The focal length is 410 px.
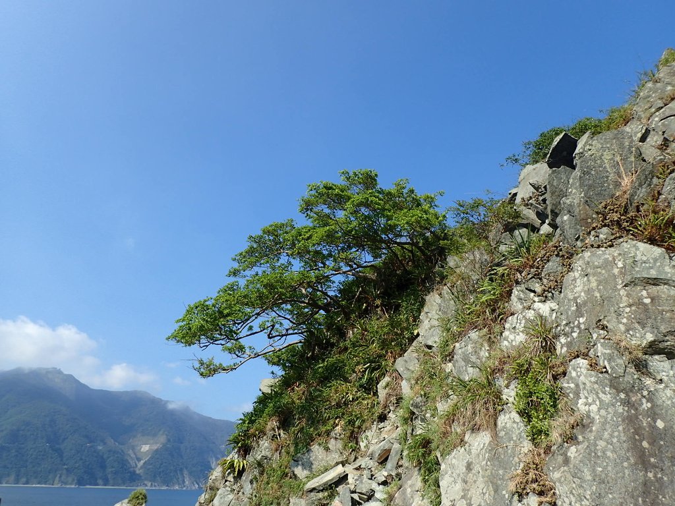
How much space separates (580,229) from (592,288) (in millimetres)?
1403

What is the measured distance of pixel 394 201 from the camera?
13.7 metres

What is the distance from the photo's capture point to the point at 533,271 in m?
7.75

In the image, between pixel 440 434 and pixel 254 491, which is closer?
pixel 440 434

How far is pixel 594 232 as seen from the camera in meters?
6.89

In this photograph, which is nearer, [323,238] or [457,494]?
[457,494]

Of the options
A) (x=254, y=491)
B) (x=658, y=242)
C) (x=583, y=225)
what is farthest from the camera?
(x=254, y=491)

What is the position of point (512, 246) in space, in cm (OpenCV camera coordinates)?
(384, -15, 890)

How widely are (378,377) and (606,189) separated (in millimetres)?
7514

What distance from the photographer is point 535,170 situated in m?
9.95

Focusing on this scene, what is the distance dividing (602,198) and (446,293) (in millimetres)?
4507

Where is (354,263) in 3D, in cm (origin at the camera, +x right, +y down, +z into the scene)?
(62, 36, 1448)

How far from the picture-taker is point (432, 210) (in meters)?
13.4

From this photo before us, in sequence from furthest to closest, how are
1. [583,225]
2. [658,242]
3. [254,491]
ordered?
[254,491] → [583,225] → [658,242]

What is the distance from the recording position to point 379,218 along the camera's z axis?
13.2m

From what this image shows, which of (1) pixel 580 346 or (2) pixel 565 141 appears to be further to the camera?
(2) pixel 565 141

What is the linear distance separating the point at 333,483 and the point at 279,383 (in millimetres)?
5605

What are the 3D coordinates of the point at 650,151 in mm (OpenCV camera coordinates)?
(5366, -1747, 6965)

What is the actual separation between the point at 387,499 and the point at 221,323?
23.6 ft

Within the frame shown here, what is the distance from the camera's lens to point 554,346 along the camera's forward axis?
645 cm

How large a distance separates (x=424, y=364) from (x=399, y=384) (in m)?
1.31

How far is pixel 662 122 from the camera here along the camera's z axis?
24.8 feet

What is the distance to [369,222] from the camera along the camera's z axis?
1315 cm
